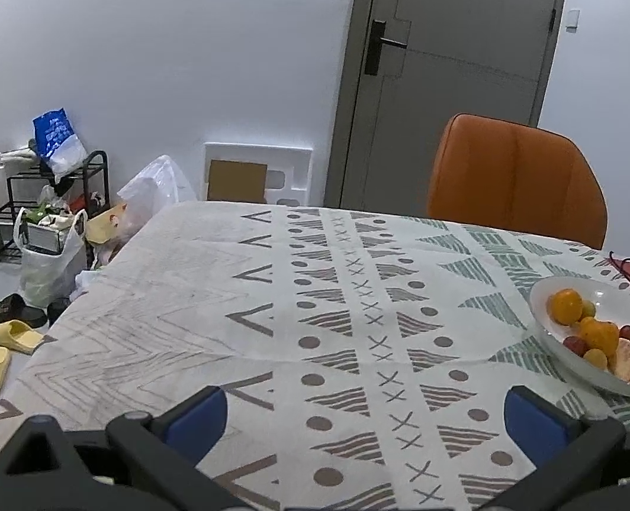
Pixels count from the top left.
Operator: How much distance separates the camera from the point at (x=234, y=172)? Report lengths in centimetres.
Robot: 183.7 cm
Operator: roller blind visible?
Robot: no
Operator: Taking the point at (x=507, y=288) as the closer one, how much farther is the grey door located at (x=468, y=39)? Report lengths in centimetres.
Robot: 112.9 cm
